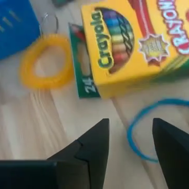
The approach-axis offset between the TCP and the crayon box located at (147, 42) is 3.0 centimetres.
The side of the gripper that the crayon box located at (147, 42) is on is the right.
